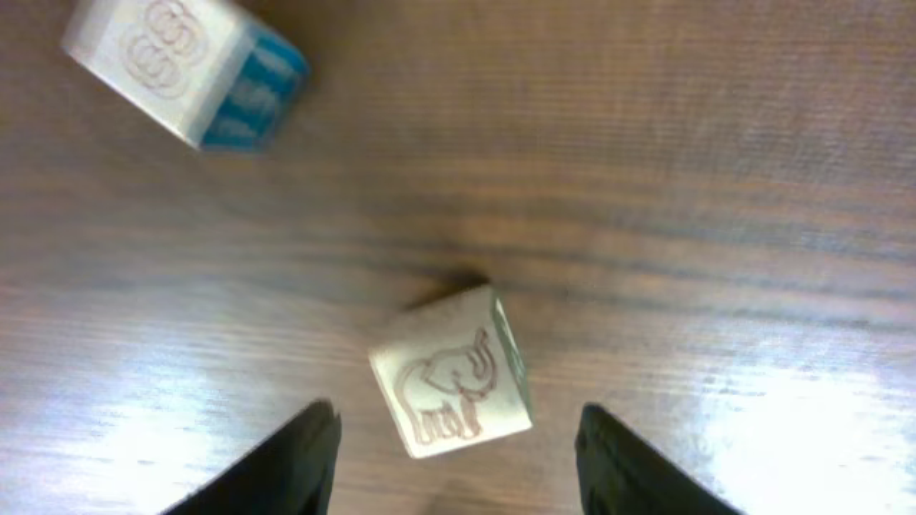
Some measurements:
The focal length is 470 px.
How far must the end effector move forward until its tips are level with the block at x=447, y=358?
0.6 inches
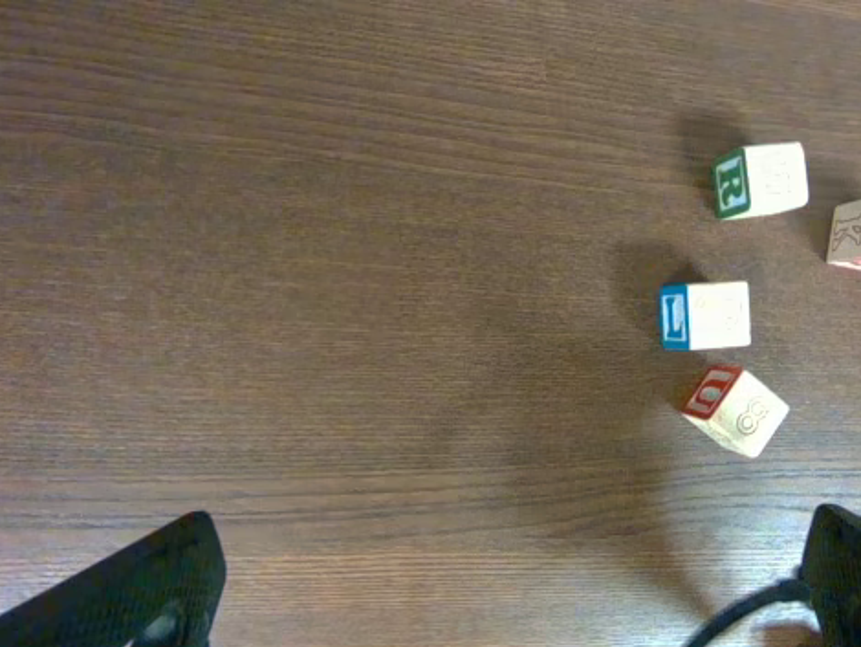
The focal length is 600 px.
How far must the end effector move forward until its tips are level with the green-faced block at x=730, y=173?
8.7 inches
